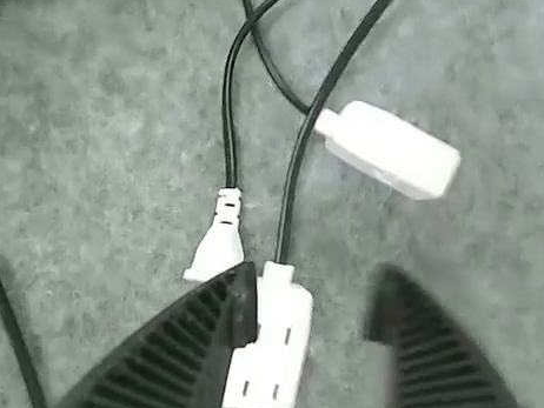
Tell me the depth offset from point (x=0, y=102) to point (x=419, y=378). -106 millimetres
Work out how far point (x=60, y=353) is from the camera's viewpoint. 208 millimetres
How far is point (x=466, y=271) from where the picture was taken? 247 millimetres
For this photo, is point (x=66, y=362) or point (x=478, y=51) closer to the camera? point (x=66, y=362)
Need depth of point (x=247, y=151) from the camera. 219 millimetres
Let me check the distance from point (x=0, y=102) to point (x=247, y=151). 93 millimetres
